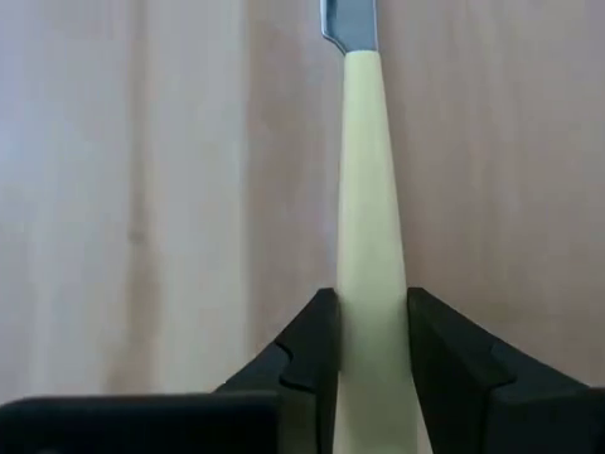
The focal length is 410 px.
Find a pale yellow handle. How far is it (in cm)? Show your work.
Position in the image: (378, 401)
Edges: (338, 253), (402, 252)
Size in the image = √((402 − 338)² + (253 − 252)²) = 64 px
Actual size ≈ 1.7 cm
Depth = focal length × actual size ÷ size in the image = 410 × 1.7 ÷ 64 = 10.9 cm
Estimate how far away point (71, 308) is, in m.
0.160
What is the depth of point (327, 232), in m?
0.132
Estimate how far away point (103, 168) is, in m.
0.158
